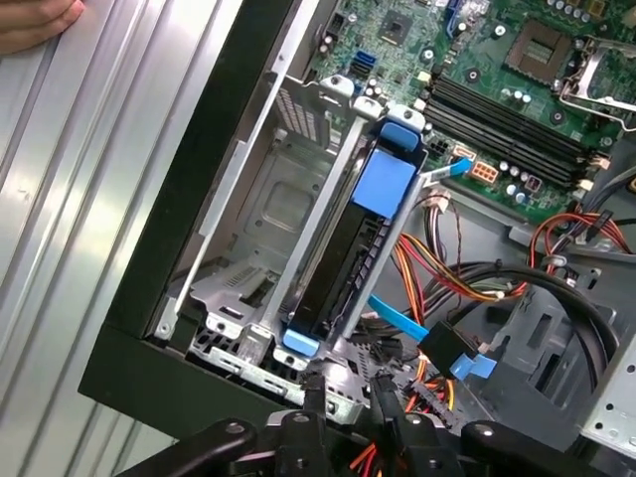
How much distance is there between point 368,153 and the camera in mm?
184

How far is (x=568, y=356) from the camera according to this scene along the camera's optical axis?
1.028 ft

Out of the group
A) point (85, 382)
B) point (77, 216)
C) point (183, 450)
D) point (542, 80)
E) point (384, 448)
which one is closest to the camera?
point (183, 450)

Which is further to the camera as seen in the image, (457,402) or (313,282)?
(457,402)

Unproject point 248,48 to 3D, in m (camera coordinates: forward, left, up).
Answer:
(0.159, 0.028, 0.079)

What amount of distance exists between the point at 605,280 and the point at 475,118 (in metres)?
0.148

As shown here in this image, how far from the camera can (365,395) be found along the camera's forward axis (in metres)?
0.195

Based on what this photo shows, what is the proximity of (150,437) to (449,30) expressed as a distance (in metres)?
0.426

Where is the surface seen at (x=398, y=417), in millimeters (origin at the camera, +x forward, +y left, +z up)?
(114, -24, -51)

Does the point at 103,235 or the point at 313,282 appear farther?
the point at 103,235

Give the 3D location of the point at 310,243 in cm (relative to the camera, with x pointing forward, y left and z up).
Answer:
(18.7, 0.3, 0.0)

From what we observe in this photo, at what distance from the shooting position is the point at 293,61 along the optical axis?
16.9cm

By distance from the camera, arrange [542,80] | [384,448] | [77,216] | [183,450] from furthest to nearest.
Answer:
[77,216], [542,80], [384,448], [183,450]

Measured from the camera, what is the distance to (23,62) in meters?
0.330

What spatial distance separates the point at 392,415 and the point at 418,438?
0.015 m

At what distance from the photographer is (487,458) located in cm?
10.2

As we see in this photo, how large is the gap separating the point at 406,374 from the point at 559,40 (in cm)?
28.3

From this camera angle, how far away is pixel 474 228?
0.327 m

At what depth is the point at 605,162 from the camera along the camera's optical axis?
11.47 inches

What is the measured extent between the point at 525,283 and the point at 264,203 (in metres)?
0.213

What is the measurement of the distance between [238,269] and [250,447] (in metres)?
0.190

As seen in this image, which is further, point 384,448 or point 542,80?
point 542,80

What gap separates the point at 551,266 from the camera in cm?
29.3
